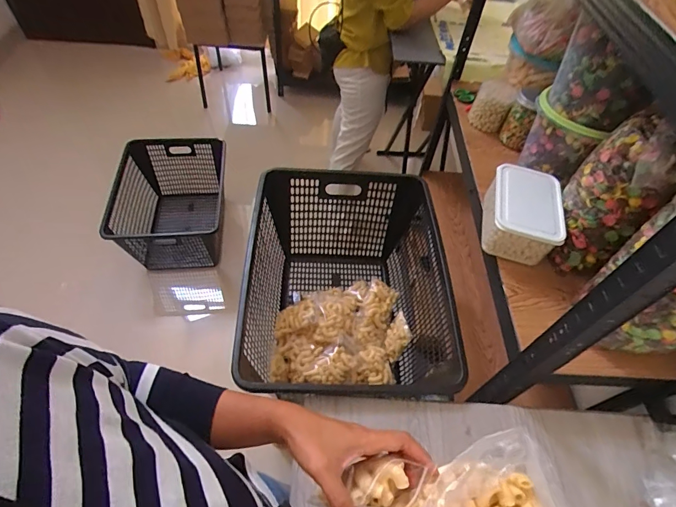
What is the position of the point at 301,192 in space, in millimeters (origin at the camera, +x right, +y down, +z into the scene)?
(-98, -165, 1044)

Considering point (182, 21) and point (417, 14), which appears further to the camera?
point (182, 21)

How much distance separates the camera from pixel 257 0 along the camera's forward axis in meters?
1.999

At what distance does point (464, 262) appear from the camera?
124.6 cm

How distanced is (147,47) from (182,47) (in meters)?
0.226

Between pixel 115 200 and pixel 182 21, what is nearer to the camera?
pixel 115 200

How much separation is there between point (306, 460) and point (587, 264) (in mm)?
668

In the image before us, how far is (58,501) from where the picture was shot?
7.54 inches

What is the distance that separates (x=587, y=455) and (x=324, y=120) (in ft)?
7.943

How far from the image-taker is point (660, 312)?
55.9cm

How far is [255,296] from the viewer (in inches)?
34.28

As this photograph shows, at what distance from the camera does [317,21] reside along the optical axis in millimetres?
1733

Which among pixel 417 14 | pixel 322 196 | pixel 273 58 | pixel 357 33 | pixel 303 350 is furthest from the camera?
pixel 273 58

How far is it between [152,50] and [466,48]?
81.33 inches

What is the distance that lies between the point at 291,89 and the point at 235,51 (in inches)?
15.93

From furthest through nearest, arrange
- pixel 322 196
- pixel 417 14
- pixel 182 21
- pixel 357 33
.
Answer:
pixel 182 21 → pixel 357 33 → pixel 417 14 → pixel 322 196

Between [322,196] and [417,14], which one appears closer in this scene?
[322,196]

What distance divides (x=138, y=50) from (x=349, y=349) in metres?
2.183

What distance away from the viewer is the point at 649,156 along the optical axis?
58.0 cm

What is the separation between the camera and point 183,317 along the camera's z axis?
184.3 centimetres

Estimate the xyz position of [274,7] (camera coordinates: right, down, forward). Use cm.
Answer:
(-36.4, -141.2, 222.8)

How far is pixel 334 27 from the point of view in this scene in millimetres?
1470

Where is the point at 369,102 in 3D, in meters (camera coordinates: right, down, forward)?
(0.119, -0.573, 1.477)
